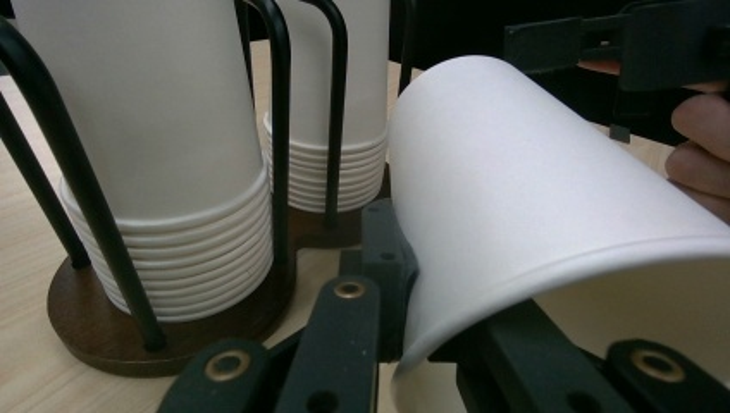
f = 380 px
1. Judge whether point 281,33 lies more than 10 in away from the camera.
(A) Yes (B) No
B
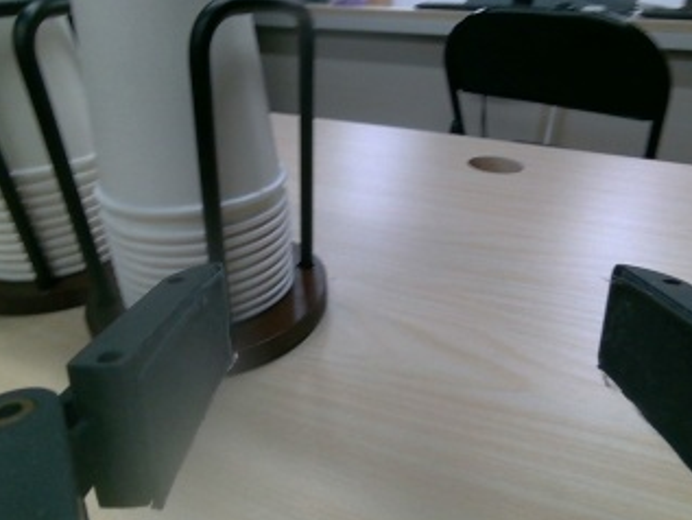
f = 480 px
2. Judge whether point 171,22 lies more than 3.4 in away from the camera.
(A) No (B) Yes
B
